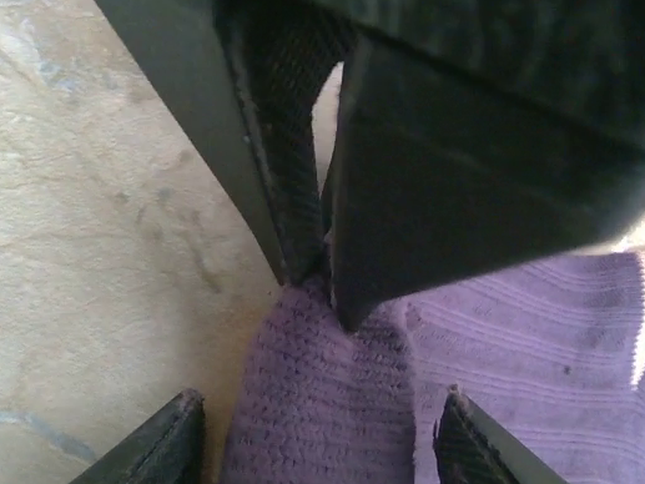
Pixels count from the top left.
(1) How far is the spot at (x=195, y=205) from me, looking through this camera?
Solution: 10.6 cm
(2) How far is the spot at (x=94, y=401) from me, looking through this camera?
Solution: 8.9 cm
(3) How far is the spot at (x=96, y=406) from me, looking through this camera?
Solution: 8.9 cm
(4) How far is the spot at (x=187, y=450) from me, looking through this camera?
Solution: 8.4 cm
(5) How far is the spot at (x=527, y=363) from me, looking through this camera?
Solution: 15.0 cm
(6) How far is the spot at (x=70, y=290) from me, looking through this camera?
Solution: 9.0 cm
